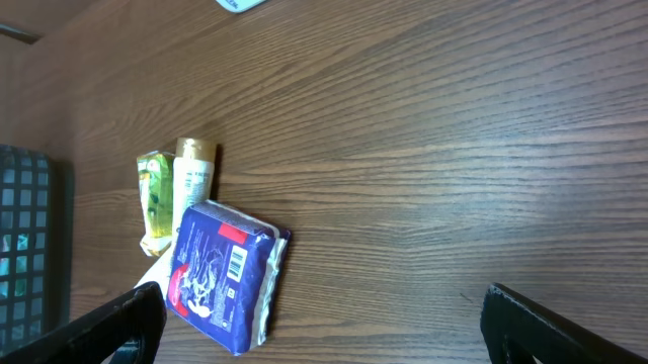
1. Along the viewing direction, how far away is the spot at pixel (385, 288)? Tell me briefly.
About 307 mm from the camera.
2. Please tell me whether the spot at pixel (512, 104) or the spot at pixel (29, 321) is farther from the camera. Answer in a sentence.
The spot at pixel (29, 321) sits farther back.
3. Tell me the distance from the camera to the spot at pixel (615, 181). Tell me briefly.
231 mm, roughly.
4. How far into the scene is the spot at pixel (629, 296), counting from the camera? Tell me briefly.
Estimated at 223 mm.
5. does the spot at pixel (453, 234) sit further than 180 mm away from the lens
Yes.
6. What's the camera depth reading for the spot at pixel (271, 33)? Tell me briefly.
Around 401 mm.
